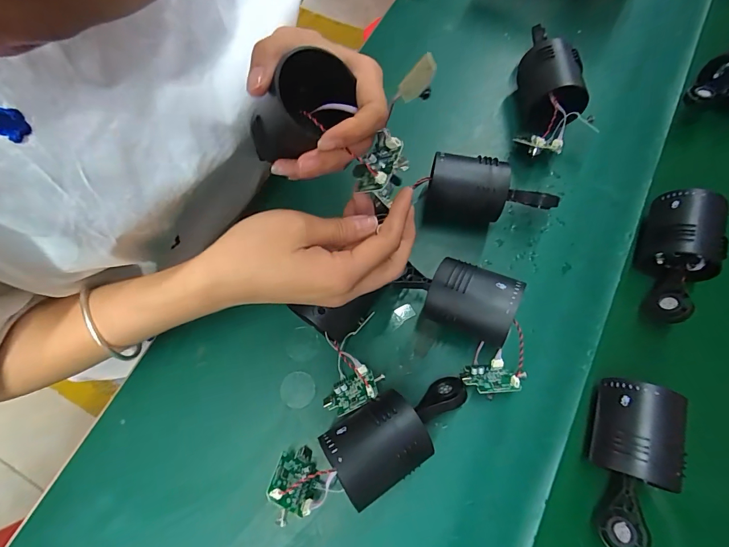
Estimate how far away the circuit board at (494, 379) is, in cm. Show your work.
Edge pixels: (463, 383), (518, 377)
Physical size ≈ 4.4 cm
Apparent size = √((518 − 463)² + (383 − 377)²) = 55 px
Focal length ≈ 370 px
Distance = focal length × physical size / apparent size = 370 × 4.4 / 55 = 29.6 cm
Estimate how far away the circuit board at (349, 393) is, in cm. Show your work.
Edge pixels: (330, 411), (380, 374)
Physical size ≈ 4.9 cm
Apparent size = √((380 − 330)² + (411 − 374)²) = 62 px
Distance = focal length × physical size / apparent size = 370 × 4.9 / 62 = 29.2 cm
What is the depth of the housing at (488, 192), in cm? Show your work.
Edge pixels: (427, 186), (559, 200)
Physical size ≈ 12.1 cm
Apparent size = √((559 − 427)² + (200 − 186)²) = 133 px
Distance = focal length × physical size / apparent size = 370 × 12.1 / 133 = 33.7 cm
